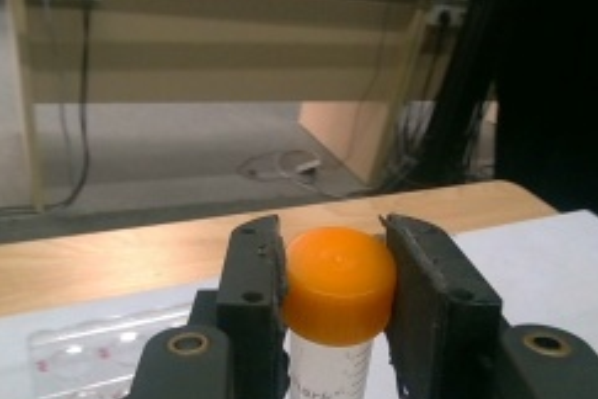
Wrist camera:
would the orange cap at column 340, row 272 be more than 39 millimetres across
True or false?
false
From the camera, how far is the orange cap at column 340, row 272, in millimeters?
93 millimetres
